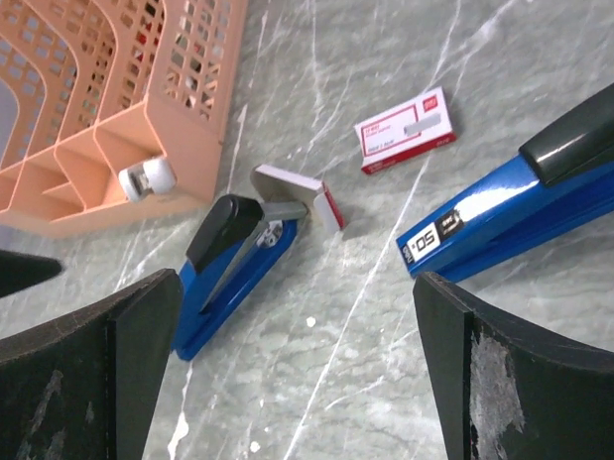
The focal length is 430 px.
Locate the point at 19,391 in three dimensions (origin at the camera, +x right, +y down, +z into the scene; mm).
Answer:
(-47, 26, 70)

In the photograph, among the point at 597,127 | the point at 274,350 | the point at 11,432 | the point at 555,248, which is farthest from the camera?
the point at 274,350

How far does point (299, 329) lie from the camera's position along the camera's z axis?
0.308 m

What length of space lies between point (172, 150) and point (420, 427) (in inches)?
11.57

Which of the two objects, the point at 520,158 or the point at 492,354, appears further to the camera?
the point at 520,158

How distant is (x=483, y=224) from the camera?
8.33 inches

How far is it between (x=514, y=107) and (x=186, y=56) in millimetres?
297

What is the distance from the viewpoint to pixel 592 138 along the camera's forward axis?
180mm

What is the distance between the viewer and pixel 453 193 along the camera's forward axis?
27.0 centimetres

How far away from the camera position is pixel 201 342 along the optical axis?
0.352 meters

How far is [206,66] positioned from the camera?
1.411ft

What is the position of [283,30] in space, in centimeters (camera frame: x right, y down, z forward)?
(-2.4, -20.3, 43.6)

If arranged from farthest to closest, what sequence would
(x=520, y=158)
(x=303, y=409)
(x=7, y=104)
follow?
(x=7, y=104), (x=303, y=409), (x=520, y=158)

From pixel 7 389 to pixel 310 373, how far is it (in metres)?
0.240

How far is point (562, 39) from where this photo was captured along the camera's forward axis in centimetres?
26.0

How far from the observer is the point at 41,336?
0.302ft

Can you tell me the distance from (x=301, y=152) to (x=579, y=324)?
0.237 m

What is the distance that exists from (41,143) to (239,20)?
283mm

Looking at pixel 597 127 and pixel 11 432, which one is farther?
pixel 597 127

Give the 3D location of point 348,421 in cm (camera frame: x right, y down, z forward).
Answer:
(2.6, 11.8, 26.4)

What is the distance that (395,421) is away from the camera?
247 millimetres

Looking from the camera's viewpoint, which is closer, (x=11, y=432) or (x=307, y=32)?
(x=11, y=432)

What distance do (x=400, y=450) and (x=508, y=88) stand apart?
0.754 ft
